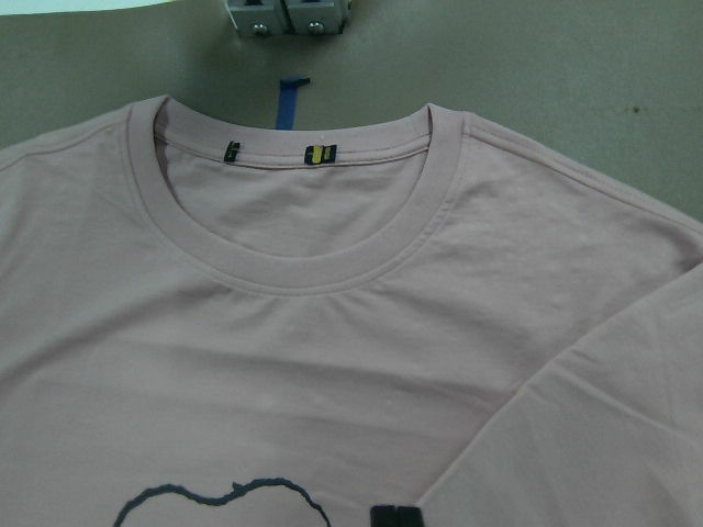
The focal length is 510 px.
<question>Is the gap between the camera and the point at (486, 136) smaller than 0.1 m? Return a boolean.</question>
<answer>False</answer>
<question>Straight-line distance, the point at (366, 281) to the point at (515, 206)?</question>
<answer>0.083 m.</answer>
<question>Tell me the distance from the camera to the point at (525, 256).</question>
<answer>0.245 m.</answer>
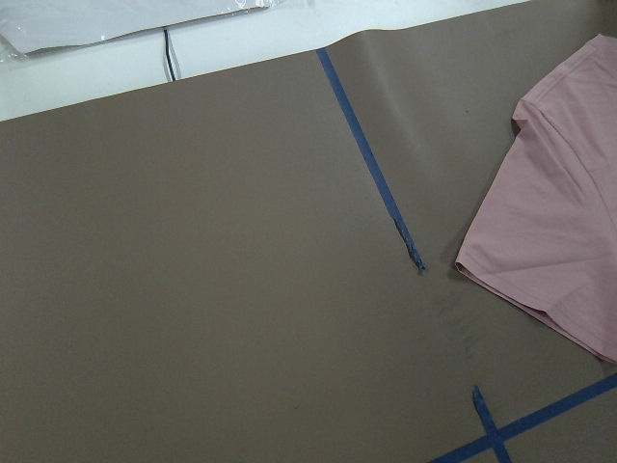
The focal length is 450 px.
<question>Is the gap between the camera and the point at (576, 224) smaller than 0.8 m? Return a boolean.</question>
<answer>True</answer>
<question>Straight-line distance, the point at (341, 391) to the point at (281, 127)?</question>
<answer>0.247 m.</answer>
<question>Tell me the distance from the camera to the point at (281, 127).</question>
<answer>0.436 m.</answer>
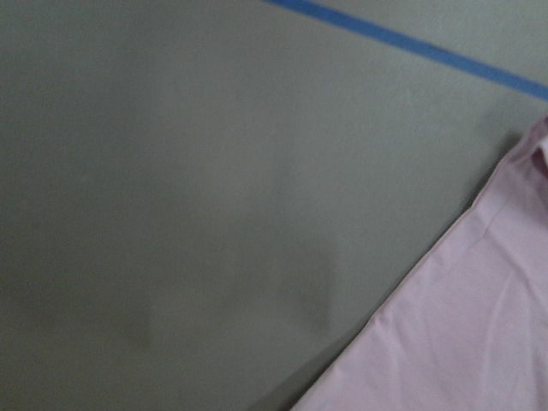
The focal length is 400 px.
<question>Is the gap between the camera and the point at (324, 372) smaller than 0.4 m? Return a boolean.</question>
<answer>True</answer>
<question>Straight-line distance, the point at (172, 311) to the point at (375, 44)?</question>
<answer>0.186 m.</answer>
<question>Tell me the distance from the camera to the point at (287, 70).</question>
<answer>0.223 m.</answer>
